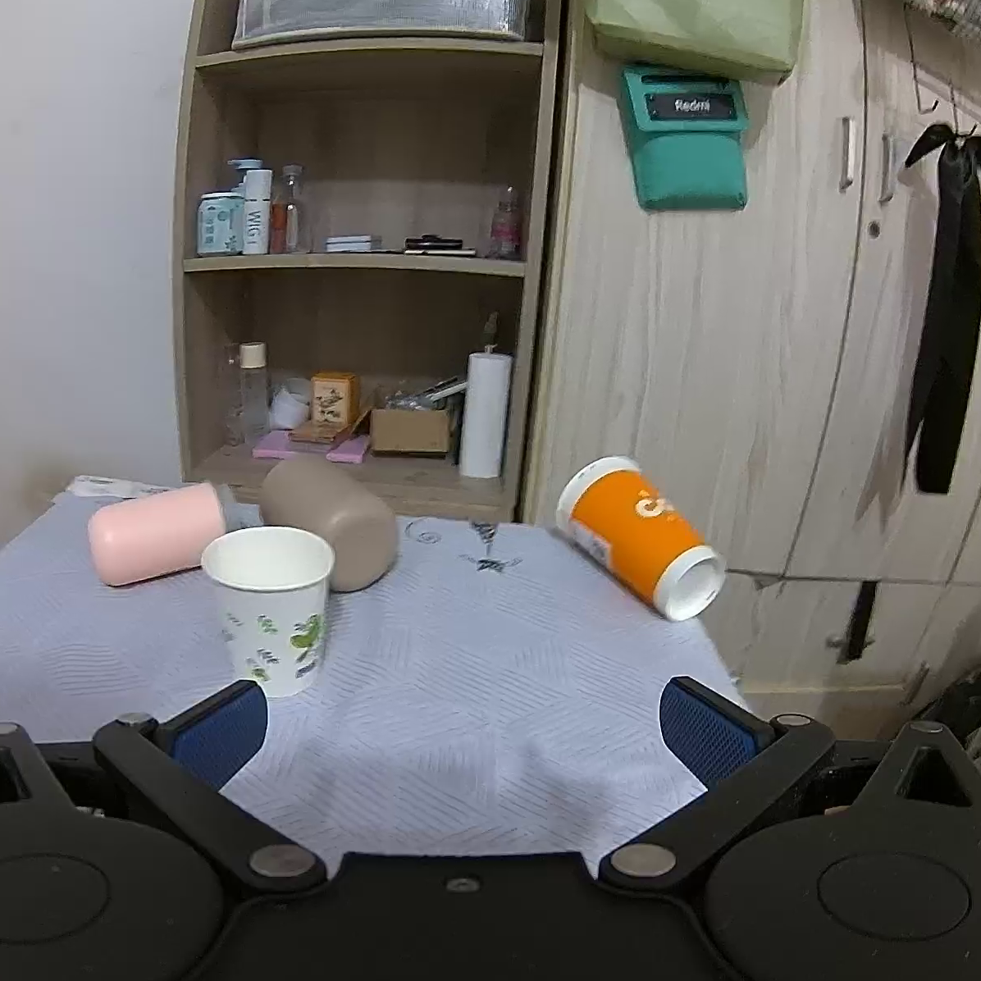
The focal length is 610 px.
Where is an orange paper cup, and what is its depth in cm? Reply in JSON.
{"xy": [642, 534], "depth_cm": 44.8}
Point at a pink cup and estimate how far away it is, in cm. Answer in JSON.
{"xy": [155, 531], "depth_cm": 40.3}
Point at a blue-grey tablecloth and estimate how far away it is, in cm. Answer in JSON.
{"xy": [493, 676], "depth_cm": 37.1}
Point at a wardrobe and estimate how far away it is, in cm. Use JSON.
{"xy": [756, 345], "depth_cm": 65.7}
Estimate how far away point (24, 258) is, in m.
0.973
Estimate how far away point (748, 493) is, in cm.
74.6
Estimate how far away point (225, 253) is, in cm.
71.4
